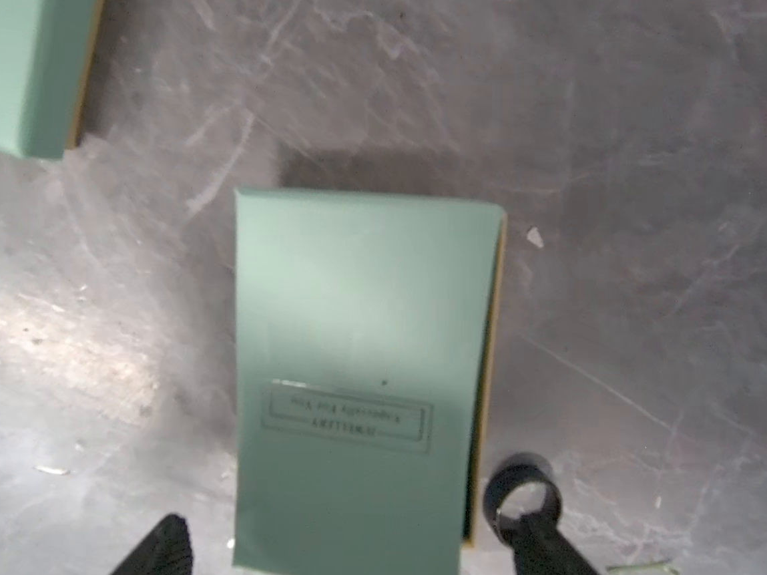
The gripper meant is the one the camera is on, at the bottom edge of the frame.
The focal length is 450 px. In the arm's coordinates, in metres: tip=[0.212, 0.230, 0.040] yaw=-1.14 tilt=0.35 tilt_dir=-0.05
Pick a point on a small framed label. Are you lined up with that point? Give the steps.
Small framed label: pixel (288, 398)
Spot straight below the gripper: (342, 542)
Offset right in the picture ≈ -0.011 m
Offset up in the picture ≈ 0.031 m
Picture right, in the arm's axes = (cos(yaw), sin(yaw)) = (cos(-1.14), sin(-1.14)) = (0.418, -0.909)
Picture up, in the arm's axes = (-sin(yaw), cos(yaw)) = (0.909, 0.418)
Move = offset right × picture right + offset up × picture up = -0.011 × (0.418, -0.909) + 0.031 × (0.909, 0.418) = (0.024, 0.023) m
Target = tip + move = (0.212, 0.230) + (0.024, 0.023) = (0.236, 0.253) m
Length of the move = √(0.024² + 0.023²) = 0.033 m
Lined up (within 0.02 m)? 0.033 ≥ 0.02, so no
